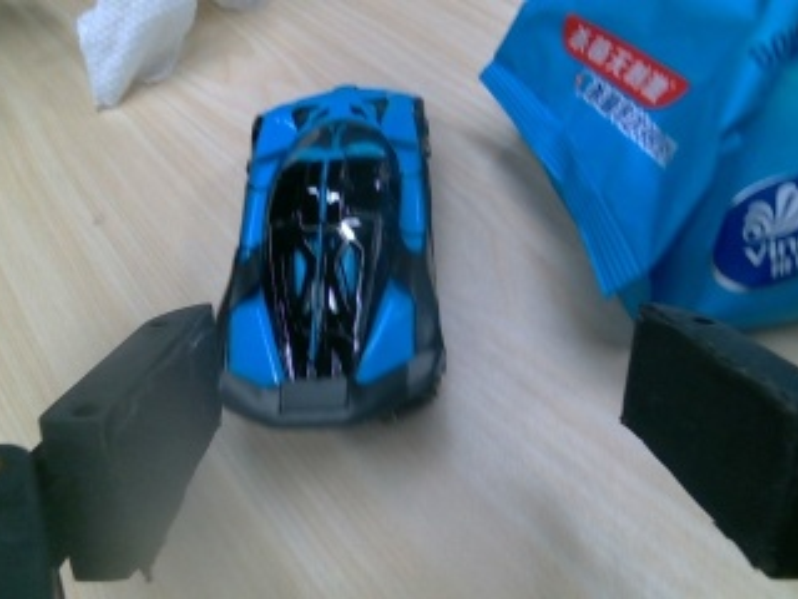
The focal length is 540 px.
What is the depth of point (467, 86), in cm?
24.0
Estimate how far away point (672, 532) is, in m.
0.137
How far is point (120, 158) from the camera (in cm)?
24.8
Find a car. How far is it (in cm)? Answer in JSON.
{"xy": [330, 330], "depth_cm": 14.7}
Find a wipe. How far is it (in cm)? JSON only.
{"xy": [133, 31], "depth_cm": 25.6}
